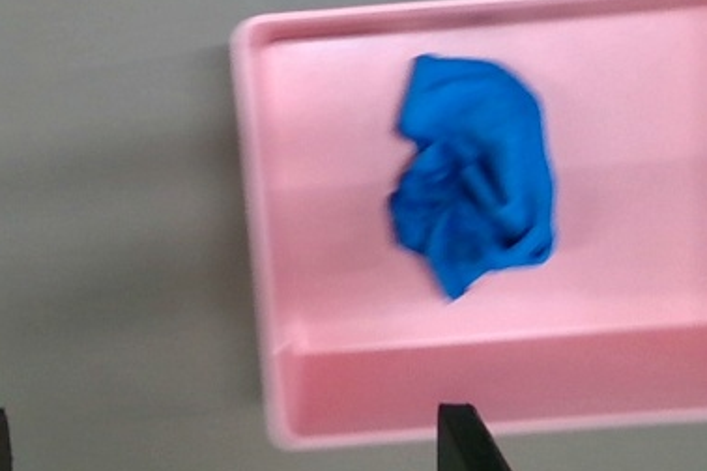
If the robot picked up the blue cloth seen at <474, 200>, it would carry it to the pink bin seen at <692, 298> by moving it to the right in the frame.
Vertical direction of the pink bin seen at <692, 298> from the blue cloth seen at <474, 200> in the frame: down
